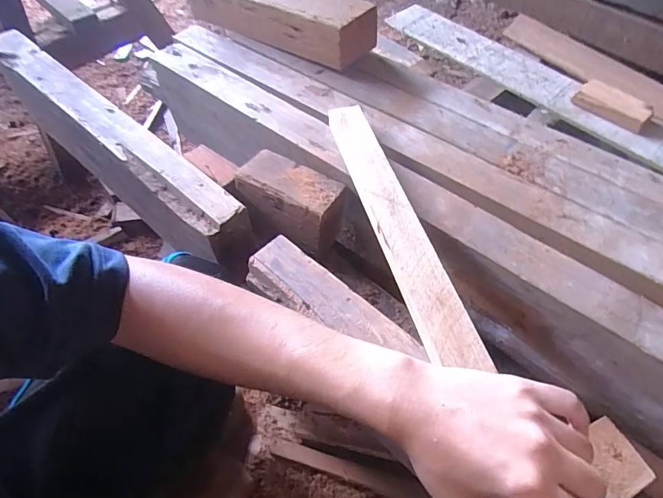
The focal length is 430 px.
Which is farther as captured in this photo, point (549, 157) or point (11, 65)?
point (11, 65)

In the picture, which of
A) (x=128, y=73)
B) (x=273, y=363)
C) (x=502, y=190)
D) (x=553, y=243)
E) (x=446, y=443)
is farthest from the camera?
(x=128, y=73)

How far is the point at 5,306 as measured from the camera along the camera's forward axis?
0.257 m

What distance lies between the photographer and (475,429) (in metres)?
0.237

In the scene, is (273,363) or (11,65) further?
(11,65)

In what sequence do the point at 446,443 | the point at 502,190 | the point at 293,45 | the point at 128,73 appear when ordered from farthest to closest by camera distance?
1. the point at 128,73
2. the point at 293,45
3. the point at 502,190
4. the point at 446,443

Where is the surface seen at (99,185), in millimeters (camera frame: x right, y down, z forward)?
(-598, -165, 1146)

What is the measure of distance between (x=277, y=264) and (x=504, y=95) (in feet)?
2.140

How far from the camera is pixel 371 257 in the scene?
579 millimetres

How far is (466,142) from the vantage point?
1.667 feet

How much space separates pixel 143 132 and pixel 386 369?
425 mm

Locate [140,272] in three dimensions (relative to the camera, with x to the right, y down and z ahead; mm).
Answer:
(-133, 16, 309)

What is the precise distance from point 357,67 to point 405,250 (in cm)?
33.0

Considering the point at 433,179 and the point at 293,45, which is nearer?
the point at 433,179

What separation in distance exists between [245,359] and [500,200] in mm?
315

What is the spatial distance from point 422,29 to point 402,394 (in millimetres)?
914

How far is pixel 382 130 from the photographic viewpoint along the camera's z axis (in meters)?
0.523

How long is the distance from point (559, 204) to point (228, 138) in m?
0.442

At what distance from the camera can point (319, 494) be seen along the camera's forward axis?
24.71 inches

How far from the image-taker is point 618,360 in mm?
375

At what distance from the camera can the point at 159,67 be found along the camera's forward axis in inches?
25.20

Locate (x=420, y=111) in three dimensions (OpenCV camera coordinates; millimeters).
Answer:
(116, -176, 546)

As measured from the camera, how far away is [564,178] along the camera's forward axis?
0.472 m
